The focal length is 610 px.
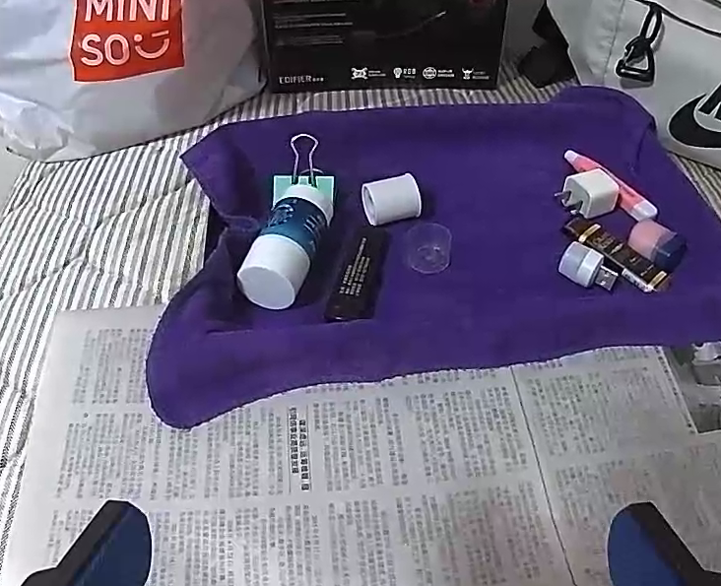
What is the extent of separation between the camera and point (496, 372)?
0.322 metres

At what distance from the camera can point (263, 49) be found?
0.515 m

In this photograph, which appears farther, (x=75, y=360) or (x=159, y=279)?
(x=159, y=279)

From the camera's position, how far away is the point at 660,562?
0.083 m

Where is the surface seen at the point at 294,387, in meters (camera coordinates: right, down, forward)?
(-0.035, 0.050, 0.317)

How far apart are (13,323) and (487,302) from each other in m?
0.307

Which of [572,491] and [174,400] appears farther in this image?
[174,400]

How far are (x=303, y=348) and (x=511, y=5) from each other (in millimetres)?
455

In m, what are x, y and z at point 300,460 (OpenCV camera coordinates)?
(-0.030, 0.082, 0.289)

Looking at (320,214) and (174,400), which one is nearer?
(174,400)

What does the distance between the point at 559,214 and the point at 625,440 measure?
0.176 meters

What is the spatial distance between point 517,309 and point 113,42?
33.5 cm

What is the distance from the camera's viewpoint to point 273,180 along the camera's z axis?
1.404 feet

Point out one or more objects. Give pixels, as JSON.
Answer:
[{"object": "purple towel", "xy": [469, 308]}]

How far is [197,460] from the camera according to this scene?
0.289 meters

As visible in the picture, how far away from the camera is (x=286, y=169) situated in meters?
0.434

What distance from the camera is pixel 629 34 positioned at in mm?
424

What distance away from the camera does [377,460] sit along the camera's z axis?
0.949 ft
